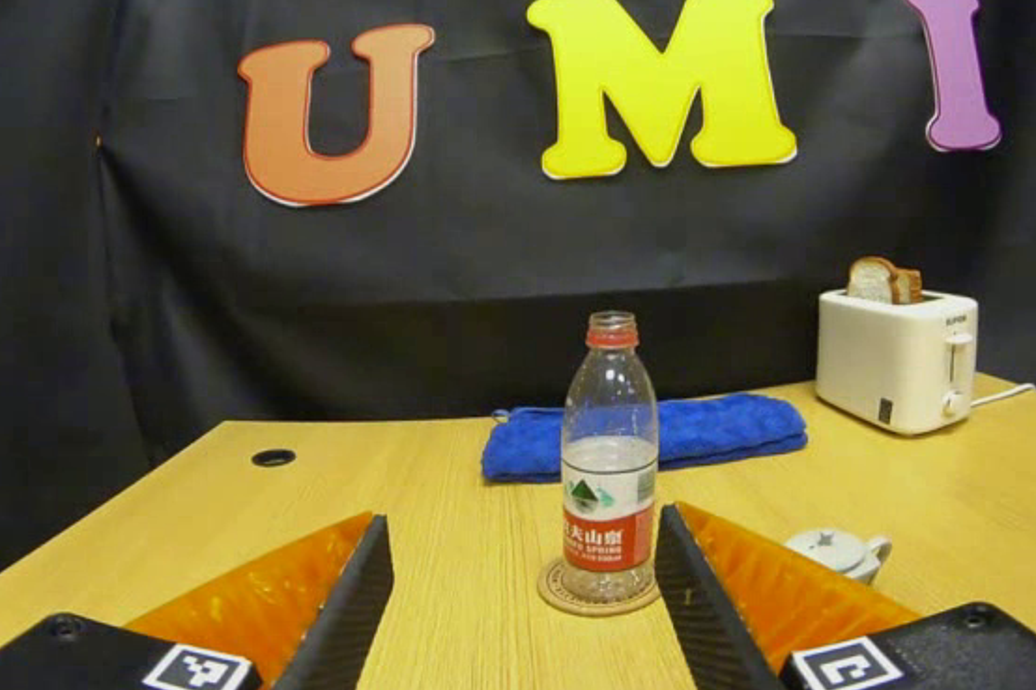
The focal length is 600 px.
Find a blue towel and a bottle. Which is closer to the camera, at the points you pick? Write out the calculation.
Blue towel: at (732, 427), depth ~ 55.7 cm
Bottle: at (606, 414), depth ~ 31.6 cm
Compare the depths: 31.6 < 55.7
Answer: bottle
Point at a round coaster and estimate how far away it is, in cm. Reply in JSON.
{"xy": [565, 601], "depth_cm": 32.3}
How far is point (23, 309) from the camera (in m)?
0.578
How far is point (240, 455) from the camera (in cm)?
60.3
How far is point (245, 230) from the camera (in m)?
0.740
